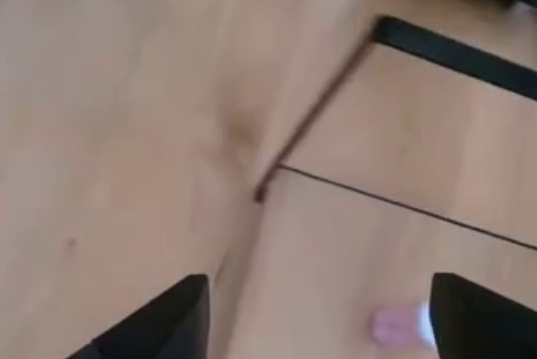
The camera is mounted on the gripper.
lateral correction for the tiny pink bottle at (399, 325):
right
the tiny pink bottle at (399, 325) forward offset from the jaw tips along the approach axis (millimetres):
153
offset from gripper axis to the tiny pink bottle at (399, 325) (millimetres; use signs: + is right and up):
[64, -103]
